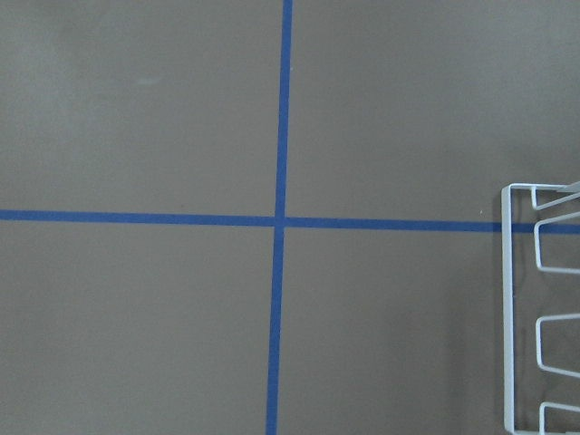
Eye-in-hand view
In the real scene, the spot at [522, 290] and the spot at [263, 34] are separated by 368 millimeters, point to point.
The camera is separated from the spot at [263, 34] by 445 millimeters.
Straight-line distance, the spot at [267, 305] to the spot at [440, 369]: 174 millimeters.
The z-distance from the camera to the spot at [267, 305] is 404 millimeters.
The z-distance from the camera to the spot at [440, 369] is 397 millimeters.
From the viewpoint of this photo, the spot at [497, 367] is 397 millimeters away.
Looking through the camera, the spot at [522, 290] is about 406 millimeters away.
